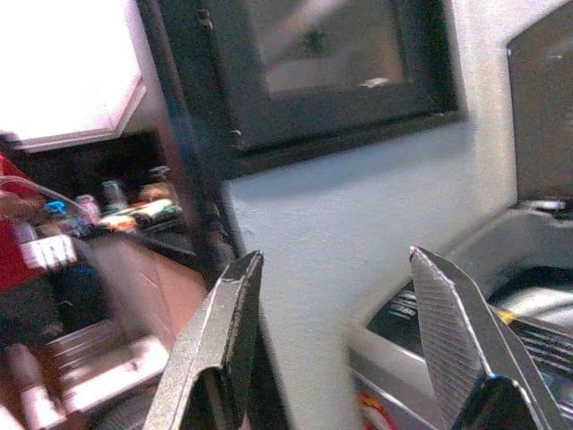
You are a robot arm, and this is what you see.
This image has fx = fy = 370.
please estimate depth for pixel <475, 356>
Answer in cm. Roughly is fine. 7 centimetres.
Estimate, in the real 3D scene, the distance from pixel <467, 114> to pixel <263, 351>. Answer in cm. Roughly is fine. 68 centimetres.
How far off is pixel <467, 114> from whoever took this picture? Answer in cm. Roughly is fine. 84 centimetres.
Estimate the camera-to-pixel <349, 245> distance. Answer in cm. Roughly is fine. 65 centimetres.
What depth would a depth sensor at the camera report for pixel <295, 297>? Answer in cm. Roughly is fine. 58 centimetres.
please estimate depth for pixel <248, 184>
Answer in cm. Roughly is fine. 54 centimetres.
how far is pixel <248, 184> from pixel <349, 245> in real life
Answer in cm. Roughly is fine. 22 centimetres.
